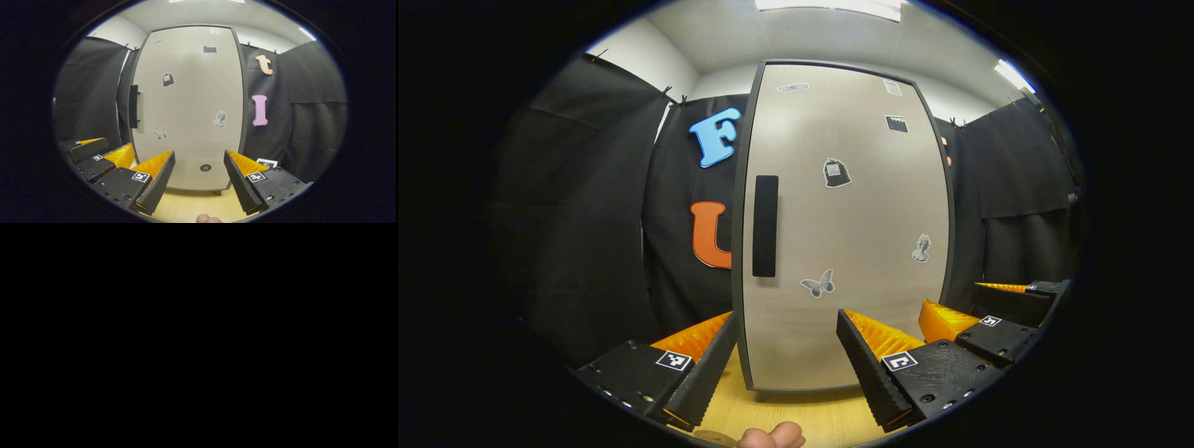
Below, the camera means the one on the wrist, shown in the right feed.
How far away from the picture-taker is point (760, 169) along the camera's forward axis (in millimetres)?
268

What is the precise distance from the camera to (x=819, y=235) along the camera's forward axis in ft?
0.881

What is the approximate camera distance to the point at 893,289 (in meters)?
0.270

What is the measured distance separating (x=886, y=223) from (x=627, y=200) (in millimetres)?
880

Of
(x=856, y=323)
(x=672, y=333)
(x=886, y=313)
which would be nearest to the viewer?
(x=856, y=323)

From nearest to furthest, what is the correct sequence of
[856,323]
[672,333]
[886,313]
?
[856,323] → [886,313] → [672,333]

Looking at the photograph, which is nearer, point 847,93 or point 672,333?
point 847,93

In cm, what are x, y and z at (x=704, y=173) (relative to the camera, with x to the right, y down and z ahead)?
(-39.2, -25.6, 74.9)

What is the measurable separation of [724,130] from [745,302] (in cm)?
84.6

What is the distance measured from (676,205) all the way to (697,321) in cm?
56.8

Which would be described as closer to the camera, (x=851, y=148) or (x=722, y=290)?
(x=851, y=148)

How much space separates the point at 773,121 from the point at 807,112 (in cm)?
6.0

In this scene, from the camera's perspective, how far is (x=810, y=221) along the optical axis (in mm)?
268

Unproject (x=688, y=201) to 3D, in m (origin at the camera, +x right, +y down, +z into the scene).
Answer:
(-0.449, -0.111, 0.727)

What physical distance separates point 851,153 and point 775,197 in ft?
0.474

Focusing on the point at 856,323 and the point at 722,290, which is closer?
the point at 856,323

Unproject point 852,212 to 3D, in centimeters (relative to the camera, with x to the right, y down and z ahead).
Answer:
(8.2, -2.2, 27.2)

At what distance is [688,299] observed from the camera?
2.251 feet

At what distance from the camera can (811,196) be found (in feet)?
0.886

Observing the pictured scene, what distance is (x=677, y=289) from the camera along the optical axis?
2.255ft

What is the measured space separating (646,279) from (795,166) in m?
0.839

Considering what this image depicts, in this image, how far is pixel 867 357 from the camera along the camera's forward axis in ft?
0.243

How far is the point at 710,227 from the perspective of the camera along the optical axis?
71.5 centimetres
